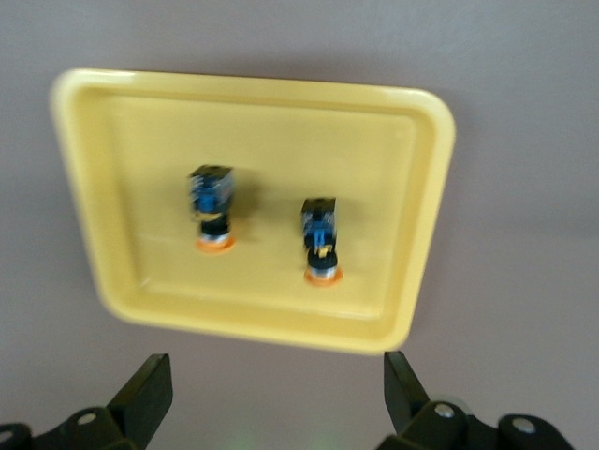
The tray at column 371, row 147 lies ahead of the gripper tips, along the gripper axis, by 16.4 cm.
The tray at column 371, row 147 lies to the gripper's right.
